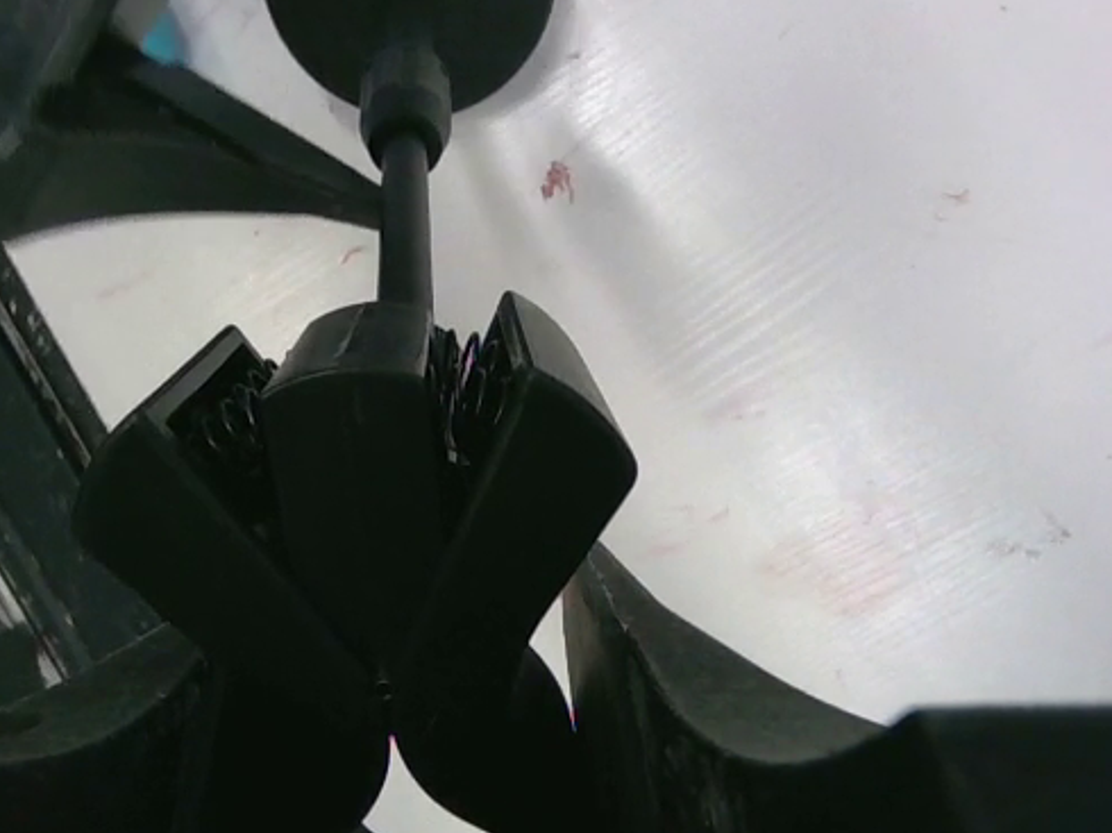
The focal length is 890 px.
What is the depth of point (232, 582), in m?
0.096
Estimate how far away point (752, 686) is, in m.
0.083
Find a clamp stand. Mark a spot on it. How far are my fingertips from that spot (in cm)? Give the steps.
Where the fingertips would meet: at (439, 554), depth ~ 14.9 cm
Clamp stand: at (361, 520), depth ~ 9.8 cm
Ahead = object depth - fingertip depth = 9.8 - 14.9 = -5.1 cm
Right of the fingertips ~ -0.6 cm
Down from the fingertips ~ -1.0 cm
Straight-line distance = sqrt(ahead**2 + right**2 + down**2) = sqrt((-5.1)**2 + (-0.6)**2 + (-1.0)**2) = 5.2 cm
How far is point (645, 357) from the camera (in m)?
0.364
